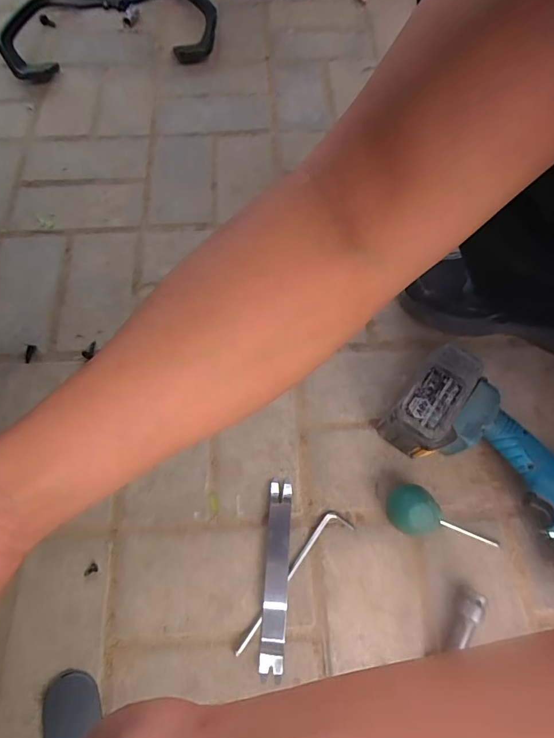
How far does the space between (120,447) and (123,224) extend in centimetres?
47.5

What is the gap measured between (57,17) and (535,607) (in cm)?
115.0

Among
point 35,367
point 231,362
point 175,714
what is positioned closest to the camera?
point 175,714

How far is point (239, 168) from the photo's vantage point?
25.57 inches

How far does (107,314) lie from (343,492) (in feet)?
1.17

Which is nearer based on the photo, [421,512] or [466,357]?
[421,512]

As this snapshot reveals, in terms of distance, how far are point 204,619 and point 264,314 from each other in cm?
32.5

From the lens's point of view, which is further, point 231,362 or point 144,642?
point 144,642

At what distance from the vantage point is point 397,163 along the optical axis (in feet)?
0.60

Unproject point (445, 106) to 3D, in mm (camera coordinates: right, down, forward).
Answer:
(65, -102, 162)

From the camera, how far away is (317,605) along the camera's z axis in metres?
0.39

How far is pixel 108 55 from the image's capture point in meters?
0.74

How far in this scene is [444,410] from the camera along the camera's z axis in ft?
1.33

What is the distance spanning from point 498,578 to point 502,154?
1.290 feet

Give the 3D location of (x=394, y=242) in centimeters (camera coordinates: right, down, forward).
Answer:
(5.6, -6.1, 20.0)

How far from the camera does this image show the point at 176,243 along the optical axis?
22.29 inches

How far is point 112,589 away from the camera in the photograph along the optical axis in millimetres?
389

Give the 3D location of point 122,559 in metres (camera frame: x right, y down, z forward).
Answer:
(-0.154, 0.189, 0.398)

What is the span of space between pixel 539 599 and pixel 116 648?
401mm

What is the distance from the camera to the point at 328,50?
758 mm

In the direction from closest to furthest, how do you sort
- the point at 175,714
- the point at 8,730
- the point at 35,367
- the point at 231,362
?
the point at 175,714
the point at 231,362
the point at 8,730
the point at 35,367

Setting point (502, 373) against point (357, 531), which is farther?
point (502, 373)

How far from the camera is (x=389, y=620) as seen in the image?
1.262 ft
